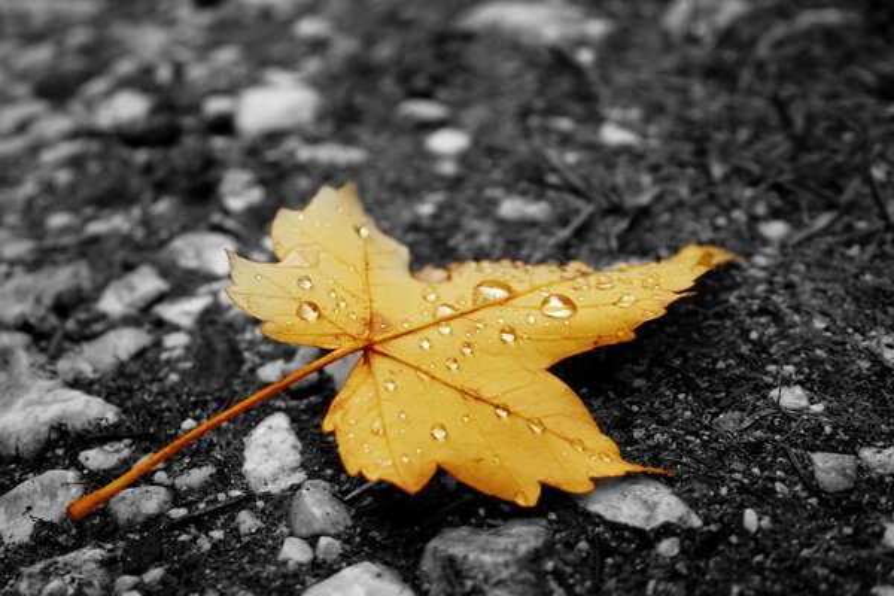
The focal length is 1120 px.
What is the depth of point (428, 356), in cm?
16.1
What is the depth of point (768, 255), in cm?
20.1
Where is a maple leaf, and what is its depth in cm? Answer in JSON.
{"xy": [444, 355], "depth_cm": 16.1}
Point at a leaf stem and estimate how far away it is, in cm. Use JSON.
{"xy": [198, 431], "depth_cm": 15.8}
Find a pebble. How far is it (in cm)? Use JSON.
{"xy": [638, 502], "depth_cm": 15.6}
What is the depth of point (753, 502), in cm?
15.6
